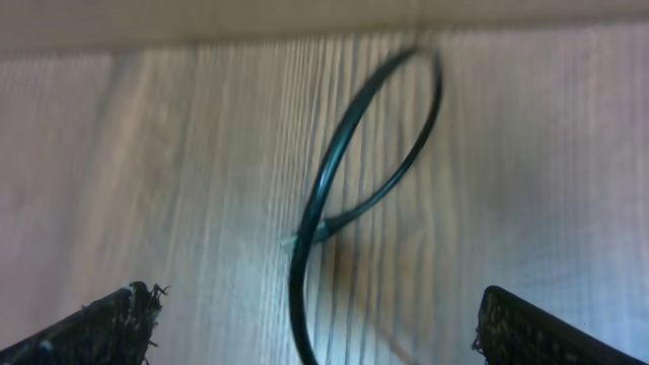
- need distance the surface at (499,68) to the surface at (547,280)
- ~11.9 cm
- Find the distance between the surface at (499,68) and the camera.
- ~18.9 cm
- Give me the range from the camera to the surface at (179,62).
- ~23.5 cm
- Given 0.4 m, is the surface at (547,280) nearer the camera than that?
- Yes
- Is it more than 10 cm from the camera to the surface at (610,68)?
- Yes
